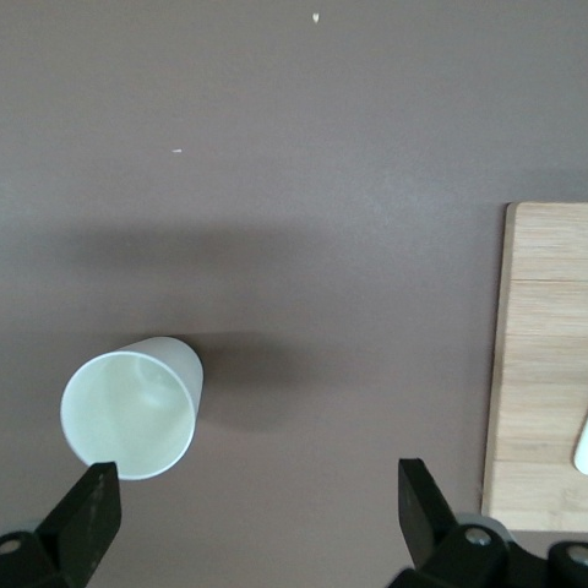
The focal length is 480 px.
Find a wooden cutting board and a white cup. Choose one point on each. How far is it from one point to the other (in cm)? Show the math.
Wooden cutting board: at (571, 254), depth ~ 31.2 cm
White cup: at (130, 404), depth ~ 32.3 cm
Difference in the image plane ~ 31.3 cm
Depth difference = 32.3 - 31.2 = 1.1 cm
Straight-line distance = sqrt(difference in the image plane**2 + depth difference**2) = sqrt(31.3**2 + 1.1**2) = 31.3 cm
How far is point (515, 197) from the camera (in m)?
0.322
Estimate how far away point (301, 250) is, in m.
0.329
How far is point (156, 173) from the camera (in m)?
0.323
